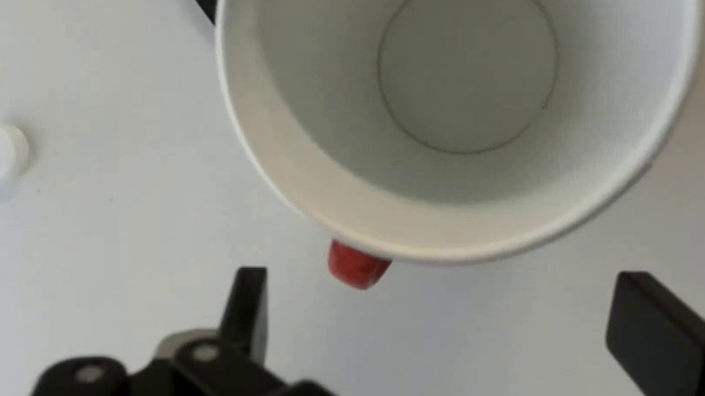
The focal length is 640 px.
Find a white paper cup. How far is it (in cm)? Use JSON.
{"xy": [458, 43], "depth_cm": 24.2}
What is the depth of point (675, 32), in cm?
11.9
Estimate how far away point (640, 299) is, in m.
0.146
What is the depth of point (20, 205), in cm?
32.6
